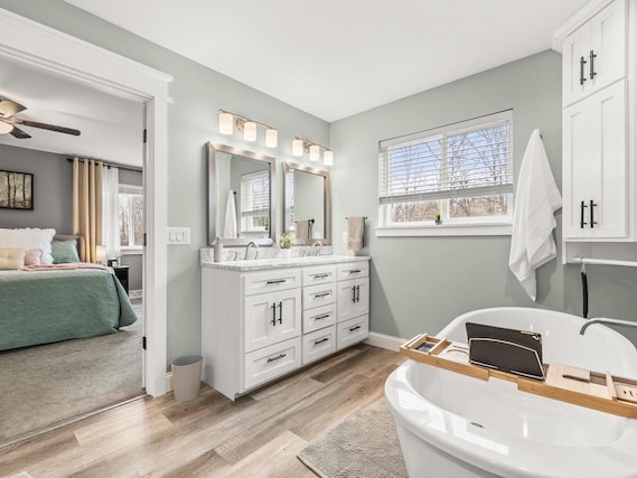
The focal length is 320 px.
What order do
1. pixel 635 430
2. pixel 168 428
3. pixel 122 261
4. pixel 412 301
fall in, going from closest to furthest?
pixel 635 430 → pixel 168 428 → pixel 412 301 → pixel 122 261

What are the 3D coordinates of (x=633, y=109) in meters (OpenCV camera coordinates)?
(1.66, -0.68, 1.59)

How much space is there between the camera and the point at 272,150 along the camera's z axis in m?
3.10

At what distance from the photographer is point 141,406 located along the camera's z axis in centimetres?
215

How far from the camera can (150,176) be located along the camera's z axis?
7.54ft

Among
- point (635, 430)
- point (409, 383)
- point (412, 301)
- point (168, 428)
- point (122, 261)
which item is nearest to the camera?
point (635, 430)

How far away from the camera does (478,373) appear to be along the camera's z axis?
118 centimetres

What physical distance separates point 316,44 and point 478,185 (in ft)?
5.65

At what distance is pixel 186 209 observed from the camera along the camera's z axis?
8.14ft

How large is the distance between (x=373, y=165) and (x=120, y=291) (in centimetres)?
337

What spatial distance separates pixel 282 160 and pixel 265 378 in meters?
2.01

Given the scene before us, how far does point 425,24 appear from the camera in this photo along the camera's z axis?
2042mm

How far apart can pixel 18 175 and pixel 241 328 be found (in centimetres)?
528

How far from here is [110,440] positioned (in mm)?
1798

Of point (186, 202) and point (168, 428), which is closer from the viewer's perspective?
point (168, 428)

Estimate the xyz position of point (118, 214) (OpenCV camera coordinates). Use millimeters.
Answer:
(-3627, -447, 5932)

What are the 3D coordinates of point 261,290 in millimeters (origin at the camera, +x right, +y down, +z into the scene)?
(-401, 367, 2277)

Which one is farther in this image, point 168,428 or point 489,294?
point 489,294

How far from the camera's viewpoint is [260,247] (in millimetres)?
2944

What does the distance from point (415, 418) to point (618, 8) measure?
2363 millimetres

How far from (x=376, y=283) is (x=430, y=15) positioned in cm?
230

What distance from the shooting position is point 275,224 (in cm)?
308

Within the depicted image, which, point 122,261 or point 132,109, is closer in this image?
point 132,109
